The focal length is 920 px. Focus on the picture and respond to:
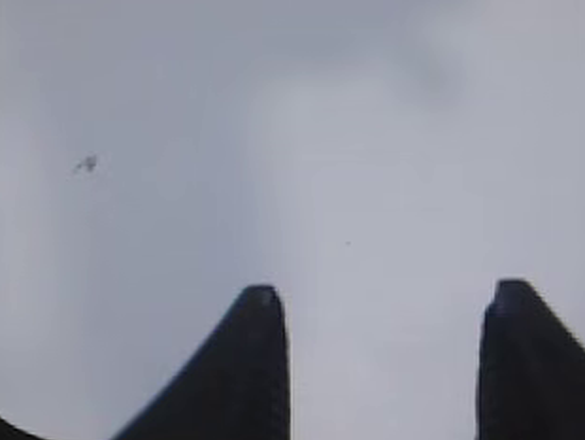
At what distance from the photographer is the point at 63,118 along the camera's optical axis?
0.332 metres

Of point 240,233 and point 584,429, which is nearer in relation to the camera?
point 584,429

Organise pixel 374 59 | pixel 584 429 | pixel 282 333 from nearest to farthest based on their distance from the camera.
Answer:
pixel 584 429 → pixel 282 333 → pixel 374 59

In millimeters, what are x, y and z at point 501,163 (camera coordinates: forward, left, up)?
(328, -75, 20)

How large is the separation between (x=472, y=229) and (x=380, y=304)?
0.141ft

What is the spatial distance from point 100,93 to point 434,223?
12.7 centimetres

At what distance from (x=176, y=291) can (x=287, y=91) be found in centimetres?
8.1

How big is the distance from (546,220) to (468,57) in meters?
0.065

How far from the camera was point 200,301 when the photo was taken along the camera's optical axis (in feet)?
1.108

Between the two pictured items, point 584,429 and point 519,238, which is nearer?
point 584,429

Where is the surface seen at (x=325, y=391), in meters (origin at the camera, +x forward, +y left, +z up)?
(0.340, -0.012, -0.061)

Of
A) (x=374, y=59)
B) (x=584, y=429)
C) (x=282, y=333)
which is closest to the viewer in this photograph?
(x=584, y=429)

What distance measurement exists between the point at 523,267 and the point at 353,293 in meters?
0.062

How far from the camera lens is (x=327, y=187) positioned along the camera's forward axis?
13.06 inches

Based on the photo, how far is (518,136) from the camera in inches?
12.87

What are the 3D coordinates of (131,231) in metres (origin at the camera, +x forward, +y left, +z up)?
(0.336, 0.056, -0.003)

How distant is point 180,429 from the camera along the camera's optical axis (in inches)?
3.42

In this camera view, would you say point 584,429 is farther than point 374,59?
No

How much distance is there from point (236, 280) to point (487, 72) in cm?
11.6

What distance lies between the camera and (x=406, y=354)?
13.29 inches

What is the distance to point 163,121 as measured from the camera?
0.331 metres

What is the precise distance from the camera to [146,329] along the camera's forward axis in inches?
13.37

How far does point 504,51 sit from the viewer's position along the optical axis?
0.324 meters
